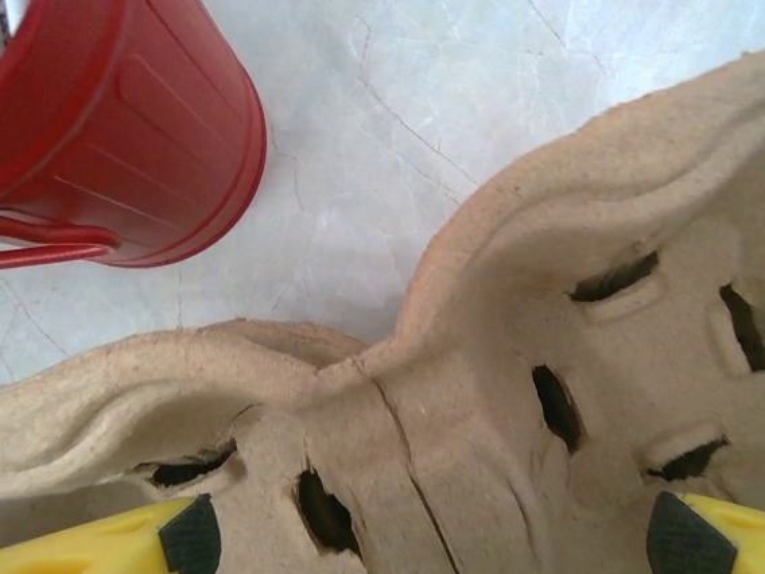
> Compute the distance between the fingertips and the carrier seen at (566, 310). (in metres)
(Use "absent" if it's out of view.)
around 0.053 m
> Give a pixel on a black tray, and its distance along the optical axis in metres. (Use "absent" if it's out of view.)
absent
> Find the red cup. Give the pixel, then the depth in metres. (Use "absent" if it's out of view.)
(123, 121), 0.105 m
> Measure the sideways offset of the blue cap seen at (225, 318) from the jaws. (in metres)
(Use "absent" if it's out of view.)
absent
